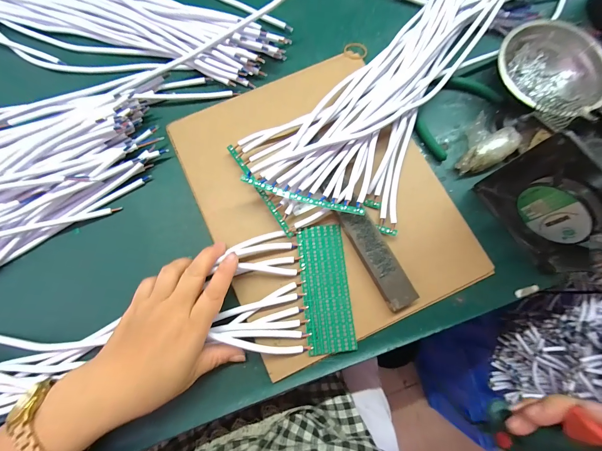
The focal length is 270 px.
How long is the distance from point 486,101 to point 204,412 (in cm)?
48.0

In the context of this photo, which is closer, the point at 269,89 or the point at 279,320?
the point at 279,320

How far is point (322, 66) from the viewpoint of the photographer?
34.8 centimetres

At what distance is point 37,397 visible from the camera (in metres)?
0.202

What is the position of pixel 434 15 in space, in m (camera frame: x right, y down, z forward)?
(0.161, -0.253, 0.331)

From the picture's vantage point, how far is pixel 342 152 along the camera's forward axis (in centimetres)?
29.1

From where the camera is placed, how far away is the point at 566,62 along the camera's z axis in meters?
0.345

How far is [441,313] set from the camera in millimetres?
289

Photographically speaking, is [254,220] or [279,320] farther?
[254,220]

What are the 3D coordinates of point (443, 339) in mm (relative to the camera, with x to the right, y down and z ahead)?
(470, 376, 905)

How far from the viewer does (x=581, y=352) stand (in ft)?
1.459

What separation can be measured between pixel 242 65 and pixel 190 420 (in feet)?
1.277

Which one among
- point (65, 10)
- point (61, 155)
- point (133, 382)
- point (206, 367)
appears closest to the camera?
point (133, 382)

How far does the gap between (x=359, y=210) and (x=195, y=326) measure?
0.184m

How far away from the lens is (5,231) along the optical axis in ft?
0.949

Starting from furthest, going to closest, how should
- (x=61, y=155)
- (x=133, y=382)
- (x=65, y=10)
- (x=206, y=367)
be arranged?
(x=65, y=10), (x=61, y=155), (x=206, y=367), (x=133, y=382)

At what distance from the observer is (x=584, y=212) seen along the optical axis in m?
0.222

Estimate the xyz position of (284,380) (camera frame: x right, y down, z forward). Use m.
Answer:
(-0.016, 0.152, 0.268)

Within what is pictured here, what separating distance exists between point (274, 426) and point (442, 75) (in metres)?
0.463

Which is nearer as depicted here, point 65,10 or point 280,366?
point 280,366

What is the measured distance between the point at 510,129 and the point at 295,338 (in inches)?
13.02

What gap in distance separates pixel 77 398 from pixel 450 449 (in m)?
1.170

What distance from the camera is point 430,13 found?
1.095 ft
